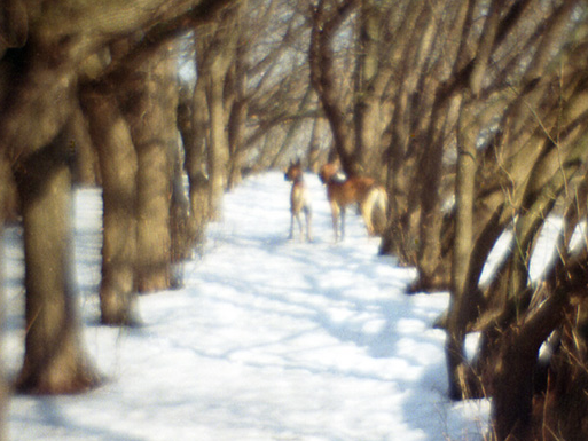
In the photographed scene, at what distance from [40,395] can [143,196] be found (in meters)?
3.97

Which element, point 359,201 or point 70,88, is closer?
point 70,88

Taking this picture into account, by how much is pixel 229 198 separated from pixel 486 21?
63.2 ft

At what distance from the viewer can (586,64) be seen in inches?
205

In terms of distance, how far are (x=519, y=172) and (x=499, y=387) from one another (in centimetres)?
214

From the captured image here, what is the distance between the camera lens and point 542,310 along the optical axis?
146 inches

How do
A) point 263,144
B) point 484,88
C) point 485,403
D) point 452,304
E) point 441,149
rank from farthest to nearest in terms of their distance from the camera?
1. point 263,144
2. point 441,149
3. point 484,88
4. point 452,304
5. point 485,403

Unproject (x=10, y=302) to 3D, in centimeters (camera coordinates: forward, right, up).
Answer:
(600, -218, -64)

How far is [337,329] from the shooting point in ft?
24.9

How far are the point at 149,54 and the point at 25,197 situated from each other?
1246 millimetres

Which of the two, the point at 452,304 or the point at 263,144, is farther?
the point at 263,144

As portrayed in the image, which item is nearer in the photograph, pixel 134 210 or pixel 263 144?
pixel 134 210

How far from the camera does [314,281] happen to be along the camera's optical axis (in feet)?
33.9

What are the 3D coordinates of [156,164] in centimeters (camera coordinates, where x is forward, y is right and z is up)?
(910, -163, 67)

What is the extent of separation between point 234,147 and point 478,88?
59.5 ft

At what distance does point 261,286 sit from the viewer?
982 cm

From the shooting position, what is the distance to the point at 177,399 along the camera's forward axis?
5.42 m

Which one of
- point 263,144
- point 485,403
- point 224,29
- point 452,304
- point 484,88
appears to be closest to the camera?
point 485,403

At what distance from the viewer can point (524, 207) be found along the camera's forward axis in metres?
4.98

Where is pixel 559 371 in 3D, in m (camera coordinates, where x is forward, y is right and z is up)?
(3.60, 1.30, -0.74)

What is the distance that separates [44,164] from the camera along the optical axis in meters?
5.01

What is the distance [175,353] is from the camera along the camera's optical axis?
22.1 ft

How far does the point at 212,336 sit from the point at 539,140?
3.59 meters
